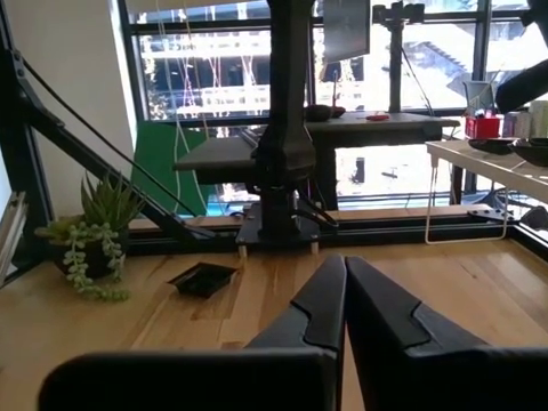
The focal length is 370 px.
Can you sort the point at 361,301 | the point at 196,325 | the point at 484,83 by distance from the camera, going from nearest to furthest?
the point at 361,301
the point at 196,325
the point at 484,83

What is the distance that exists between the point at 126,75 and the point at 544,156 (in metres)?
2.995

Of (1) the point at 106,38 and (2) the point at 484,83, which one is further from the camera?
(2) the point at 484,83

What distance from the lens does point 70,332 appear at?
402mm

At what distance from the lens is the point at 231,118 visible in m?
3.173

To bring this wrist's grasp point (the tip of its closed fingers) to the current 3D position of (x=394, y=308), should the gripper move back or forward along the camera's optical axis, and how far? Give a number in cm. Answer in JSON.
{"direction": "back", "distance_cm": 3.8}

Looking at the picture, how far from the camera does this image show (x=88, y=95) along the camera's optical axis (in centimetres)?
275.3

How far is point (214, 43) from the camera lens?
3054 mm

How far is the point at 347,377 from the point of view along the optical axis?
300 mm

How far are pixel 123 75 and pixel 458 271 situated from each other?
112.86 inches

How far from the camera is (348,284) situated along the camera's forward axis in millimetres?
86

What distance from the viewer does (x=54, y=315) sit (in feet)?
1.436

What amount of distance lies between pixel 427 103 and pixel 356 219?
2870 mm

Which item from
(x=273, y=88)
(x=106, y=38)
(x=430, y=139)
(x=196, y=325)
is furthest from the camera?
(x=106, y=38)

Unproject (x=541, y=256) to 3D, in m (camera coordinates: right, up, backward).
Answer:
(0.368, -0.070, -0.468)

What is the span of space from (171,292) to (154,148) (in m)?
2.355

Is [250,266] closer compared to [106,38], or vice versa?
[250,266]

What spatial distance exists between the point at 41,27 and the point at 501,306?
320.2 cm

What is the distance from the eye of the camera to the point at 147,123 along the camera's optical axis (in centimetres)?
275.0

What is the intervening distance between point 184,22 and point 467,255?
10.197ft

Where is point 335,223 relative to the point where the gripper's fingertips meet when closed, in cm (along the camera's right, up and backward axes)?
(7.8, -1.0, -49.0)

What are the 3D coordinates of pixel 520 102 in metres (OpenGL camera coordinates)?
(0.182, 0.077, -0.255)

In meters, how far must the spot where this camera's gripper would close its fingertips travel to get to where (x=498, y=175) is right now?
0.287

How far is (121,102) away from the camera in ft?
9.069

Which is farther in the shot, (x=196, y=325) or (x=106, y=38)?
(x=106, y=38)

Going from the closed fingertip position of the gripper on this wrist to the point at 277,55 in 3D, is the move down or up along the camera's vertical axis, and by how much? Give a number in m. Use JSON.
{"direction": "up", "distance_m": 0.211}

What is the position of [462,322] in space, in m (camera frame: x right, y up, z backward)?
(0.191, -0.118, -0.352)
